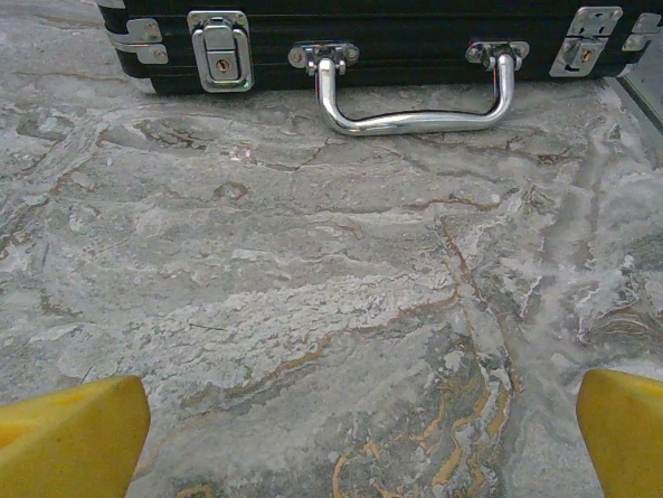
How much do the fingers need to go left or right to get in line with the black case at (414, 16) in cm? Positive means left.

-2.7

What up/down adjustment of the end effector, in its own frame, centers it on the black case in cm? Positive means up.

7.6

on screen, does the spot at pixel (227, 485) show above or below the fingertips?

below

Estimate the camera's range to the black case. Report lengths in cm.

21.4

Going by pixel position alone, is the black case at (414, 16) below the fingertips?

no

